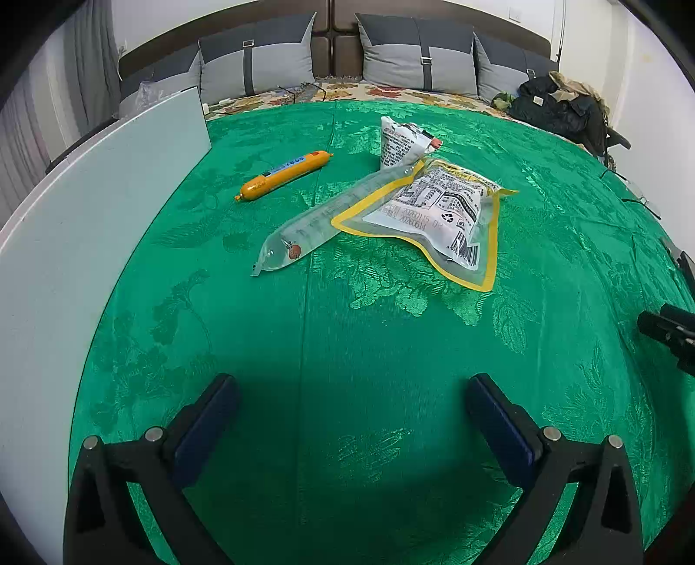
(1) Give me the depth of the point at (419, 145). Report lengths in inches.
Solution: The depth is 7.5 inches.
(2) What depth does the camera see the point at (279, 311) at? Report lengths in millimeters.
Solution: Looks like 138 millimeters.
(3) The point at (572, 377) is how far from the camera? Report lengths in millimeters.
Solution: About 109 millimeters.
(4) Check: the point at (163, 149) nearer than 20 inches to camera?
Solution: Yes
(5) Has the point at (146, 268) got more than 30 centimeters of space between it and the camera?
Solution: No
